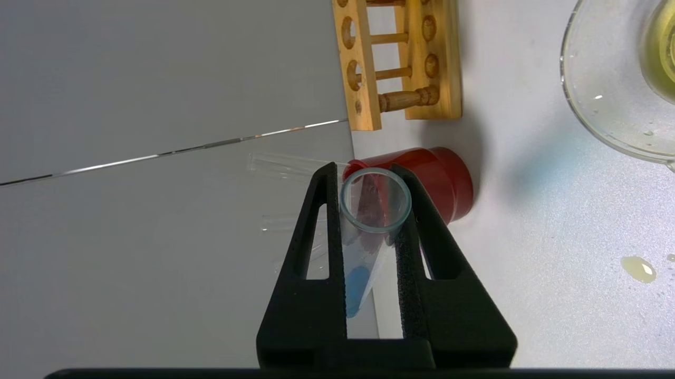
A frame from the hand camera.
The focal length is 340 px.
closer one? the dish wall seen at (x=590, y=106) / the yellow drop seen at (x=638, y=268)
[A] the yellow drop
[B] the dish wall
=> B
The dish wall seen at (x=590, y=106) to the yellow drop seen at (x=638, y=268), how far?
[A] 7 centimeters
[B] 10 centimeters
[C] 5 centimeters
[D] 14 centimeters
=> B
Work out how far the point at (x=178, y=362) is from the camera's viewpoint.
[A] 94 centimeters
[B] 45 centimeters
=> B
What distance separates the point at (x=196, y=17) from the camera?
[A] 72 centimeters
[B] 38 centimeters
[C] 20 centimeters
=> B
